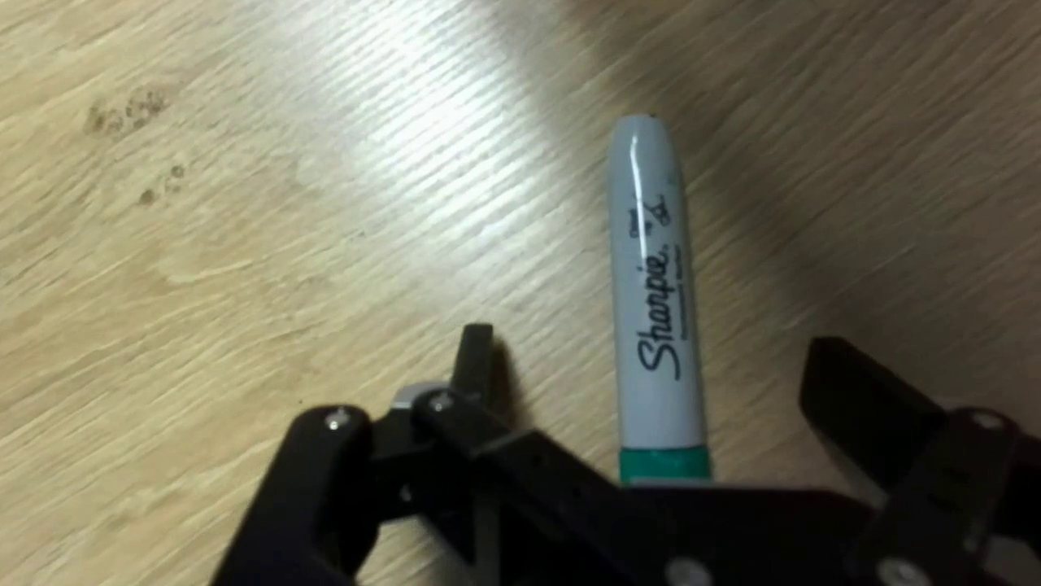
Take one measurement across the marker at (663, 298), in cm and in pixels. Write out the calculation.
True size: about 2.1 cm
Edges: (613, 300), (692, 297)
Size in pixels = sqrt((692 - 613)^2 + (300 - 297)^2) = 79 px
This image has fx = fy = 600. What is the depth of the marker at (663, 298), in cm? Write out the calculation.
Depth = focal length * true size / size in pixels = 600 * 2.1 / 79 = 15.9 cm
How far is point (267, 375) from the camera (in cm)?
17.7
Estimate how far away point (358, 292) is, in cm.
17.8
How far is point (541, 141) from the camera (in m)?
0.18
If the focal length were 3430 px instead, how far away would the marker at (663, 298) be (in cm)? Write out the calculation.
Depth = focal length * true size / size in pixels = 3430 * 2.1 / 79 = 91.2 cm
